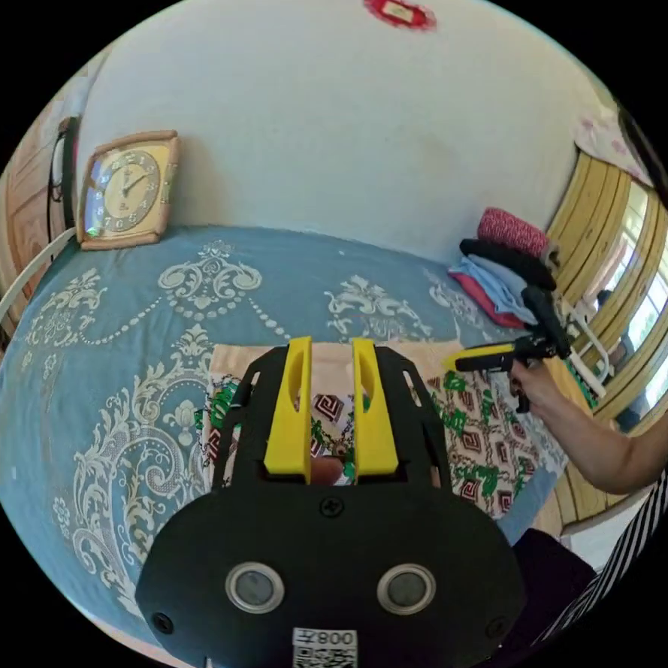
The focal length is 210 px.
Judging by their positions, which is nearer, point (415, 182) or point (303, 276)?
point (303, 276)

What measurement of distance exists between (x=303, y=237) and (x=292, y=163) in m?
0.240

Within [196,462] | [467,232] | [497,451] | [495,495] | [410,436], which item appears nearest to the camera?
[410,436]

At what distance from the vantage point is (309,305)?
0.417 metres

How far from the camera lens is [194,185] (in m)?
0.466

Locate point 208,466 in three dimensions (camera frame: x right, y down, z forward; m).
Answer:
(-0.133, 0.138, 0.171)

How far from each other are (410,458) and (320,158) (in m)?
0.740

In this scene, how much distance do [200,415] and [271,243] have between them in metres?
0.503

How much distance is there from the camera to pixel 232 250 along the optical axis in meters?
0.490

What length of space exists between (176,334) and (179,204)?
0.516 meters

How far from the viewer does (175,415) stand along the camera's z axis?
202 mm

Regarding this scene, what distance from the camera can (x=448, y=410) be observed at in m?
0.315

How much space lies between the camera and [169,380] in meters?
0.230

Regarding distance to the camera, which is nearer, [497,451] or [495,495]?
[495,495]

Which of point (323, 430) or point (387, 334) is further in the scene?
point (387, 334)

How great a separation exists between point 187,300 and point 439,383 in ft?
1.606

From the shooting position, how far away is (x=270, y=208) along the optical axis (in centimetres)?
59.9

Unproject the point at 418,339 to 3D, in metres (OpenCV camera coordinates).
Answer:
(0.186, 0.009, 0.441)

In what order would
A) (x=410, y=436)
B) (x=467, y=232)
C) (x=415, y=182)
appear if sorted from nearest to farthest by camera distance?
(x=410, y=436), (x=415, y=182), (x=467, y=232)

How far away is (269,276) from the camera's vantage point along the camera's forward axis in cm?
45.0

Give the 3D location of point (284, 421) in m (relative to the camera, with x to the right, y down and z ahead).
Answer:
(-0.018, 0.032, 0.073)

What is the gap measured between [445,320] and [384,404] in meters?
0.539

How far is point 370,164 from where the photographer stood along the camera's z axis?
56.0 centimetres
